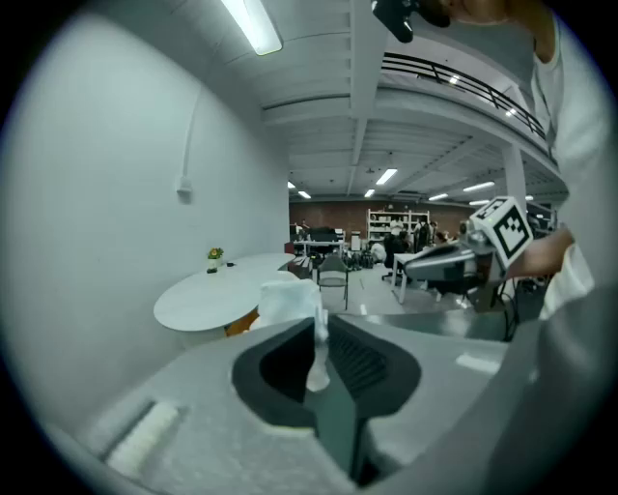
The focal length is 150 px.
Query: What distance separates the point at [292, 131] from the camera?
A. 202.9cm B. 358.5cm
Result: A. 202.9cm
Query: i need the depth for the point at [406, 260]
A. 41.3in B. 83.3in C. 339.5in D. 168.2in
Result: B. 83.3in
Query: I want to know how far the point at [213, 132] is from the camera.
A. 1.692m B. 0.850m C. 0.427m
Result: B. 0.850m
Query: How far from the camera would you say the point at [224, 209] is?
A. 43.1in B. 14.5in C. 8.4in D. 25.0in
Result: A. 43.1in
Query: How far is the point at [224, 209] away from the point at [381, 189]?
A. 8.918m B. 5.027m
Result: B. 5.027m
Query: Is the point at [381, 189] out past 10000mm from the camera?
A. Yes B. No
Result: B. No
